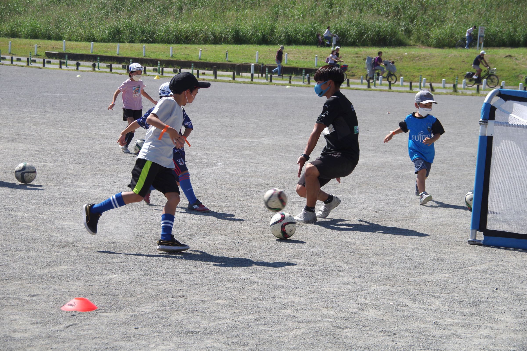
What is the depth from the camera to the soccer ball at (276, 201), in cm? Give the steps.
Edges: (263, 200), (287, 200)
Actual size across the line of sight ≈ 30.4 cm
Size in the image = 287 − 263 = 24 px
Focal length ≈ 1140 px
Depth = focal length × actual size / size in the image = 1140 × 30.4 / 24 = 1444.0 cm
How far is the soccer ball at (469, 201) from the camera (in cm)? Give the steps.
Edges: (472, 190), (470, 210)
Actual size across the line of sight ≈ 29.4 cm
Size in the image = √((472 − 470)² + (210 − 190)²) = 20 px
Depth = focal length × actual size / size in the image = 1140 × 29.4 / 20 = 1675.8 cm
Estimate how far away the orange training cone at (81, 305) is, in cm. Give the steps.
Edges: (61, 307), (97, 307)
Actual size across the line of sight ≈ 26.9 cm
Size in the image = 97 − 61 = 36 px
Depth = focal length × actual size / size in the image = 1140 × 26.9 / 36 = 851.8 cm
